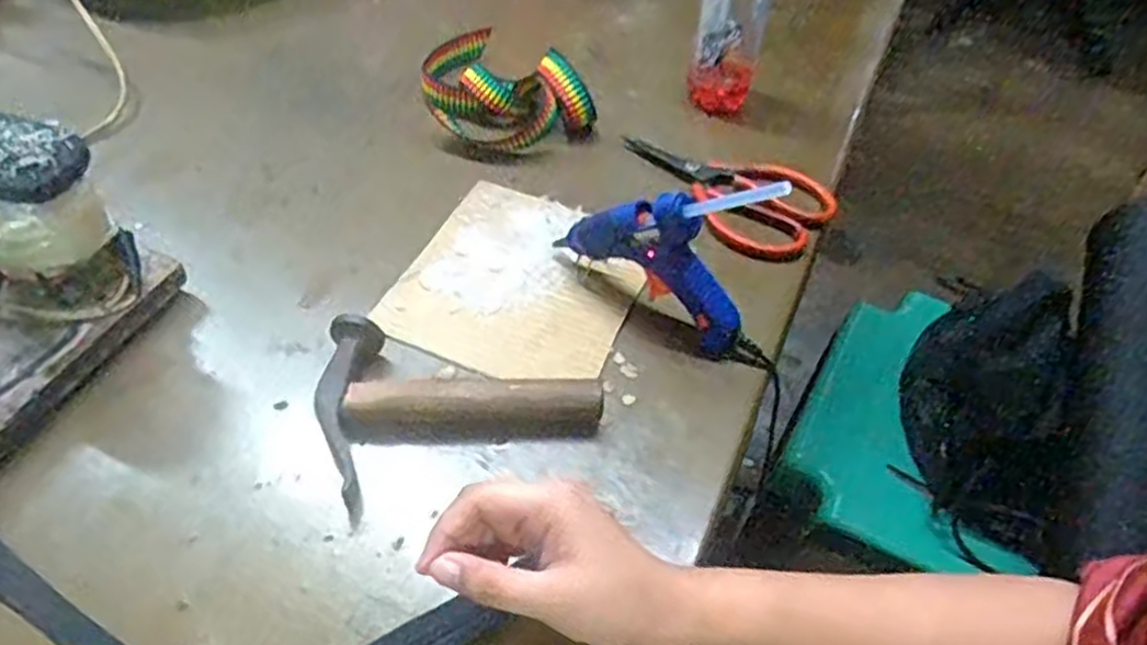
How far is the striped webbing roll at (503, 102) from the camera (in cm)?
66.0
